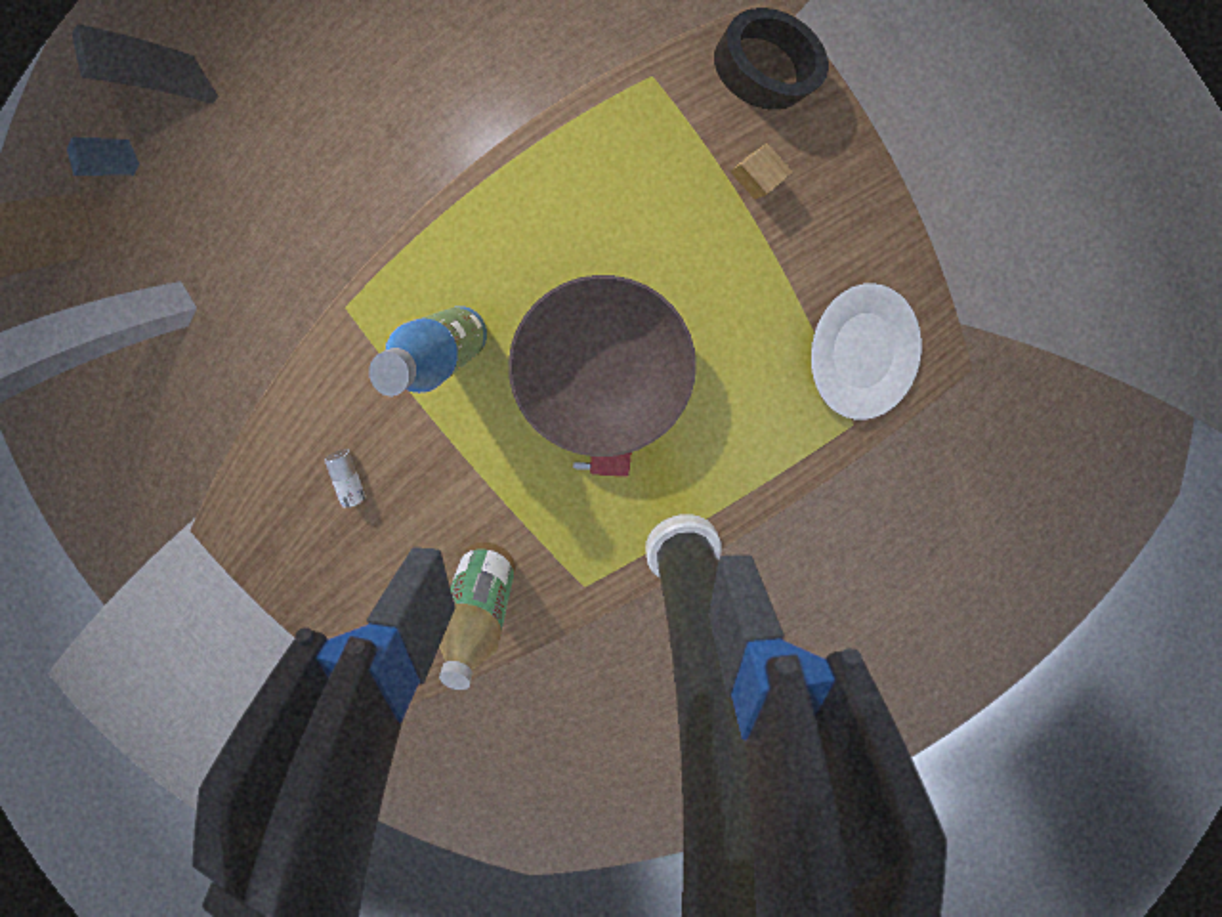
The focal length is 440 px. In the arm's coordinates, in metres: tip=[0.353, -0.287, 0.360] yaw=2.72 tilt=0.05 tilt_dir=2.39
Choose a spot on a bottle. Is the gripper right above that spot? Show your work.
Bottle: pixel (428, 352)
Going straight down, the gripper lands at: (589, 353)
Error right in the image ≈ -0.111 m
Error up in the image ≈ 0.030 m
Image right, in the arm's axes = (cos(yaw), sin(yaw)) = (cos(2.72), sin(2.72)) = (-0.912, 0.409)
Image up, in the arm's axes = (-sin(yaw), cos(yaw)) = (-0.409, -0.912)
Move = error right · image right + error up · image up = -0.111 · (-0.912, 0.409) + 0.030 · (-0.409, -0.912) = (0.089, -0.073) m
Target = tip + move = (0.353, -0.287) + (0.089, -0.073) = (0.442, -0.360) m
Length of the move = √(0.089² + (-0.073)²) = 0.115 m
Lined up (within 0.02 m)? 0.115 ≥ 0.02, so no
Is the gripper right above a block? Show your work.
Block: pixel (760, 172)
Going straight down, the gripper lands at: (589, 353)
Error right in the image ≈ 0.153 m
Error up in the image ≈ 0.182 m
Image right, in the arm's axes = (cos(yaw), sin(yaw)) = (cos(2.72), sin(2.72)) = (-0.912, 0.409)
Image up, in the arm's axes = (-sin(yaw), cos(yaw)) = (-0.409, -0.912)
Move = error right · image right + error up · image up = 0.153 · (-0.912, 0.409) + 0.182 · (-0.409, -0.912) = (-0.214, -0.103) m
Target = tip + move = (0.353, -0.287) + (-0.214, -0.103) = (0.139, -0.390) m
Length of the move = √((-0.214)² + (-0.103)²) = 0.237 m
Lined up (within 0.02 m)? 0.237 ≥ 0.02, so no
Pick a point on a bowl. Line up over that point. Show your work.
Bowl: pixel (602, 365)
Going straight down, the gripper lands at: (589, 353)
Error right in the image ≈ 0.012 m
Error up in the image ≈ -0.013 m
Image right, in the arm's axes = (cos(yaw), sin(yaw)) = (cos(2.72), sin(2.72)) = (-0.912, 0.409)
Image up, in the arm's axes = (-sin(yaw), cos(yaw)) = (-0.409, -0.912)
Move = error right · image right + error up · image up = 0.012 · (-0.912, 0.409) + (-0.013) · (-0.409, -0.912) = (-0.006, 0.017) m
Target = tip + move = (0.353, -0.287) + (-0.006, 0.017) = (0.347, -0.270) m
Length of the move = √((-0.006)² + 0.017²) = 0.018 m
Lined up already (within 0.02 m)? 0.018 < 0.02, so yes
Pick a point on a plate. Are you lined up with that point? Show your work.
Plate: pixel (865, 352)
Going straight down, the gripper lands at: (589, 353)
Error right in the image ≈ 0.305 m
Error up in the image ≈ 0.015 m
Image right, in the arm's axes = (cos(yaw), sin(yaw)) = (cos(2.72), sin(2.72)) = (-0.912, 0.409)
Image up, in the arm's axes = (-sin(yaw), cos(yaw)) = (-0.409, -0.912)
Move = error right · image right + error up · image up = 0.305 · (-0.912, 0.409) + 0.015 · (-0.409, -0.912) = (-0.284, 0.111) m
Target = tip + move = (0.353, -0.287) + (-0.284, 0.111) = (0.069, -0.176) m
Length of the move = √((-0.284)² + 0.111²) = 0.305 m
Lined up (within 0.02 m)? 0.305 ≥ 0.02, so no
